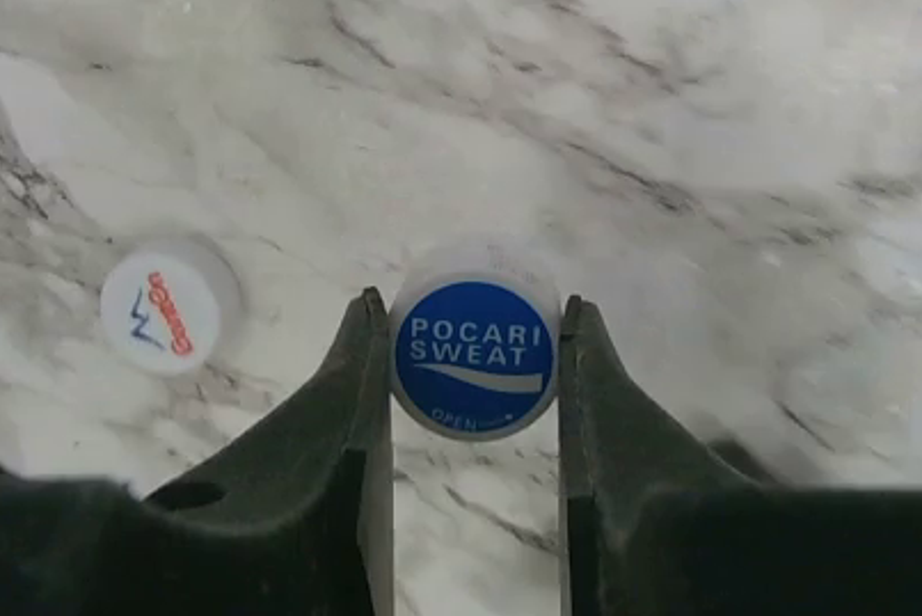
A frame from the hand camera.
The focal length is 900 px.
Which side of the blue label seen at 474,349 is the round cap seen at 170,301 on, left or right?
left
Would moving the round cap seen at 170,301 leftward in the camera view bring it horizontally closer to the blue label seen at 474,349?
no
